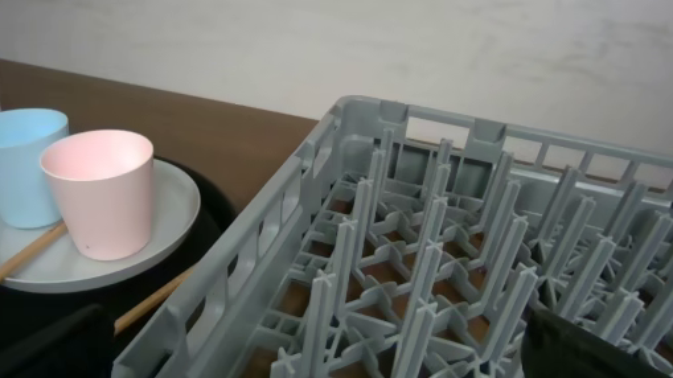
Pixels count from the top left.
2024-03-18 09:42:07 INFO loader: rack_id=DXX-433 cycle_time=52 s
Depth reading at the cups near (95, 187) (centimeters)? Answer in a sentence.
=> Along the camera's viewing axis, the cups near (95, 187) are 27.8cm out.
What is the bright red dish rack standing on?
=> The rack is grey, not red; it's on a brown surface.
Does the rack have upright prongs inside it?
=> Yes, it has rows of upright prongs.
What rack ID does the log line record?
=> The log line records the rack ID as DXX-433.
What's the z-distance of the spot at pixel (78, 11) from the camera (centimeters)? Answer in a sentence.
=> The scene depth at the spot at pixel (78, 11) is 65.8cm.
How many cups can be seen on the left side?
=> There are two cups.
